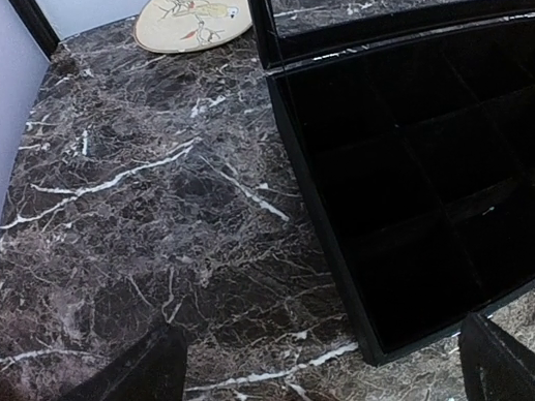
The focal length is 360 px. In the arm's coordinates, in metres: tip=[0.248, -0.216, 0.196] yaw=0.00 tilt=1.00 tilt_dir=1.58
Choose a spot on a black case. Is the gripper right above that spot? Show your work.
Black case: at (451, 153)
Spot straight below the gripper: (326, 354)
Gap right in the image: about 0.109 m
Gap up in the image: about 0.152 m
Image right, in the arm's axes = (cos(yaw), sin(yaw)) = (cos(0.00), sin(0.00)) = (1.000, 0.000)
Image up, in the arm's axes = (-sin(yaw), cos(yaw)) = (0.000, 1.000)
Move = gap right * image right + gap up * image up = 0.109 * (1.000, 0.000) + 0.152 * (0.000, 1.000) = (0.109, 0.152) m
Goal = tip + move = (0.248, -0.216) + (0.109, 0.152) = (0.357, -0.064) m
Distance to move = sqrt(0.109^2 + 0.152^2) = 0.187 m
Lined up (within 0.02 m)? 0.187 >= 0.02, so no
